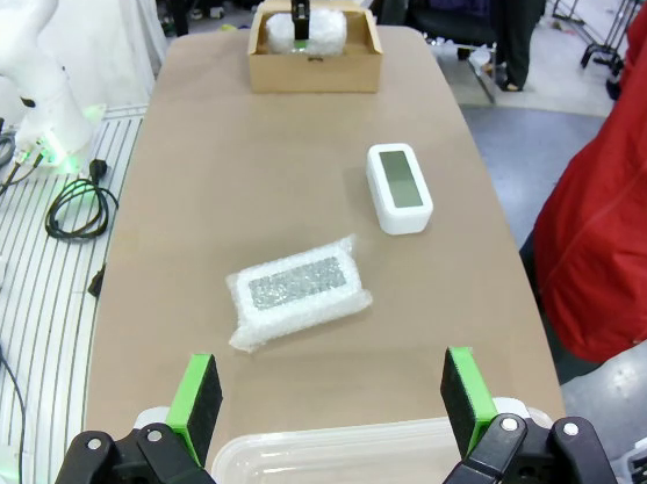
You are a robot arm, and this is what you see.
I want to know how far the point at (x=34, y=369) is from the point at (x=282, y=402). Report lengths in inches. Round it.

around 18 inches

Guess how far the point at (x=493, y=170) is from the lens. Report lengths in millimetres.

around 1947 millimetres

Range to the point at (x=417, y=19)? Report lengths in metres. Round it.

around 2.01 metres

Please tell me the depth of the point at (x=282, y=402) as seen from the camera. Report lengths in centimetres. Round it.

around 46 centimetres

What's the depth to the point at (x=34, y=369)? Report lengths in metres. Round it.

around 0.58 metres

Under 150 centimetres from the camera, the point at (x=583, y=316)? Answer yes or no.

yes

